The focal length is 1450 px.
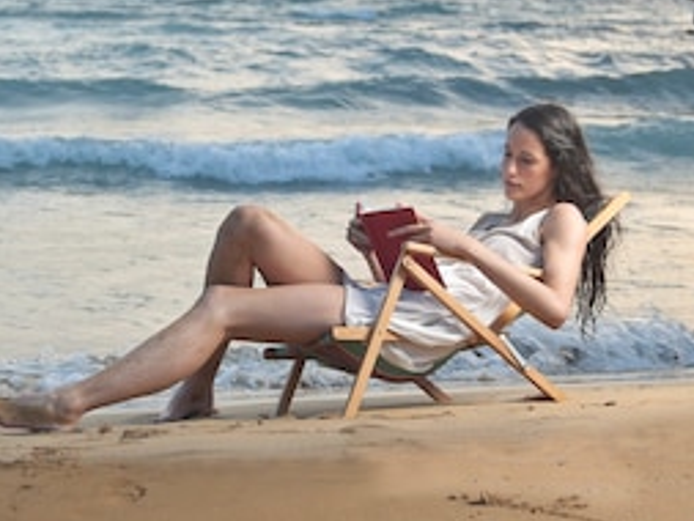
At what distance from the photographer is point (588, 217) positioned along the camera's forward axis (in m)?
5.75

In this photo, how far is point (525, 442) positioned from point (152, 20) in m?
30.5

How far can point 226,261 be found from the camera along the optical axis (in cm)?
544

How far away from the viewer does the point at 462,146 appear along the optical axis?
17516mm

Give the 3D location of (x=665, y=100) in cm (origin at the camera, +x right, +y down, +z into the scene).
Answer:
(526, -269, 2461)

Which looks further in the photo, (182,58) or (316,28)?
(316,28)

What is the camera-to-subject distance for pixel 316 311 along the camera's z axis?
5.30 metres

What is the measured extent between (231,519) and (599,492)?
40.7 inches

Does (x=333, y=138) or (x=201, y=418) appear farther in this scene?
(x=333, y=138)

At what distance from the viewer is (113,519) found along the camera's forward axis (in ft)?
12.2

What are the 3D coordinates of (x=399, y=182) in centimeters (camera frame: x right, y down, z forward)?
(56, -85, 1584)

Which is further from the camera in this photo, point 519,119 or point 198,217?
point 198,217

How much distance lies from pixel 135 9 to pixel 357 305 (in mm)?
33227

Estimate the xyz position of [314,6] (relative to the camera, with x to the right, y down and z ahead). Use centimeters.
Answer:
(-96, -749, 4246)

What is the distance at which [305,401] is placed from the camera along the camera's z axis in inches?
249

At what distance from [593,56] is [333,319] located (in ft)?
84.7

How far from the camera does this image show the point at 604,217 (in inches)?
224

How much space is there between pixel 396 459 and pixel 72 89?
721 inches

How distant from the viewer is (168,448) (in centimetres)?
461

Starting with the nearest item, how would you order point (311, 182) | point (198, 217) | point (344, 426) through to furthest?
point (344, 426) → point (198, 217) → point (311, 182)

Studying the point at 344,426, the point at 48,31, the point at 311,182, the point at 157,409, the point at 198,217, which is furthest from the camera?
the point at 48,31

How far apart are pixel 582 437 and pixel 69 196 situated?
900 cm

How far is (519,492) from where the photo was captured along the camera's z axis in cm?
402
